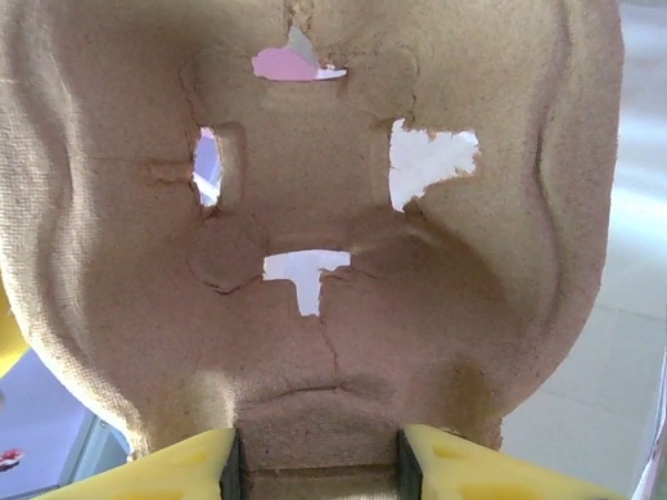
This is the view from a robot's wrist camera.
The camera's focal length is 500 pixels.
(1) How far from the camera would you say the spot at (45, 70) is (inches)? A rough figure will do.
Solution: 3 in
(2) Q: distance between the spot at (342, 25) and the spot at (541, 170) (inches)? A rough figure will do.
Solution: 2 in
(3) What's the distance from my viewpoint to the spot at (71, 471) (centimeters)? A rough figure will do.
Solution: 70 cm
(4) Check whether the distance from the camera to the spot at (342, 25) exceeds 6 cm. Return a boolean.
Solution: True
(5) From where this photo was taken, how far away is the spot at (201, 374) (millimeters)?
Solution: 100 mm
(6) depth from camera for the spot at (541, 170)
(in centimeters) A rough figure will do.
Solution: 9 cm
